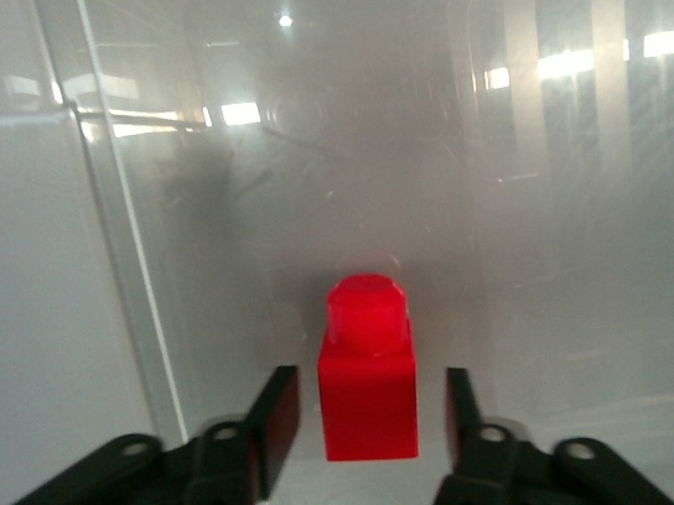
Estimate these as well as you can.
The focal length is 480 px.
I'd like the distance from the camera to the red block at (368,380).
14.9 cm
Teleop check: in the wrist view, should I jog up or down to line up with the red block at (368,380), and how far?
Up: 1.7 cm
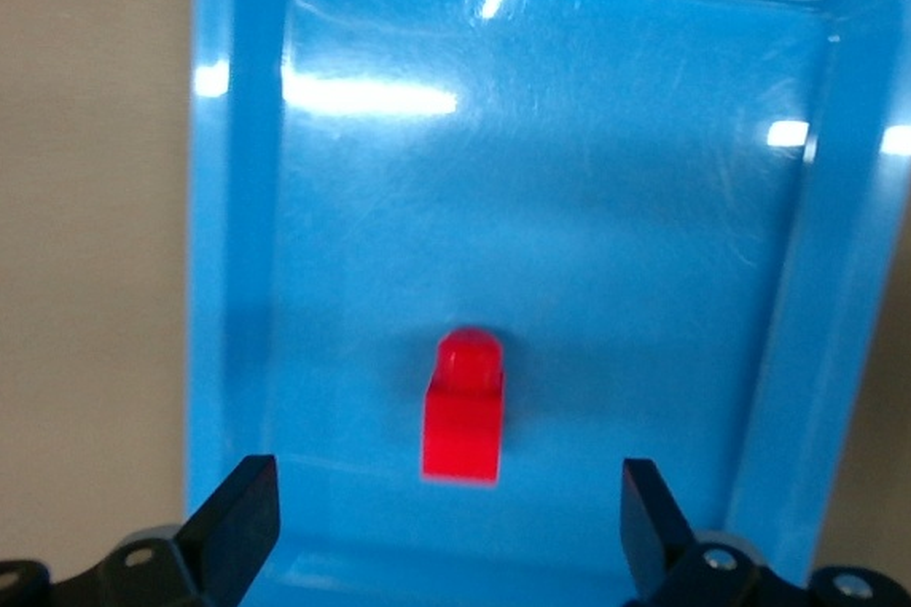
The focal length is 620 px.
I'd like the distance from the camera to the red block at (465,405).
23.8 cm
